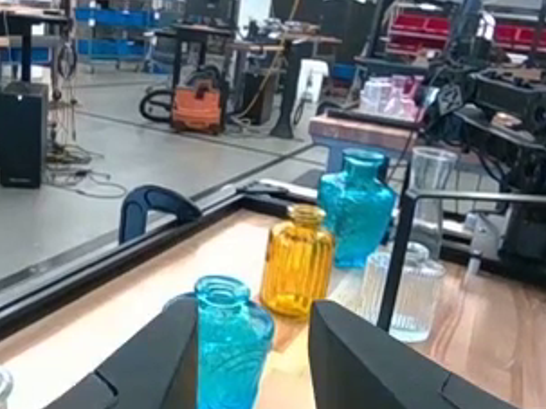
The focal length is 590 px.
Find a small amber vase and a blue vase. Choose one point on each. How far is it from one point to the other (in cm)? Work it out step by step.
Small amber vase: pixel (300, 253), depth ~ 51.8 cm
Blue vase: pixel (235, 325), depth ~ 33.9 cm
Offset across the image ~ 7.3 cm
Depth offset = 51.8 - 33.9 = 17.9 cm
Total distance = sqrt(offset across the image**2 + depth offset**2) = sqrt(7.3**2 + 17.9**2) = 19.3 cm
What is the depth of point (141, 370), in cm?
7.4
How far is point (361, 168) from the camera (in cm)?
64.6
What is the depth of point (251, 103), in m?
5.898
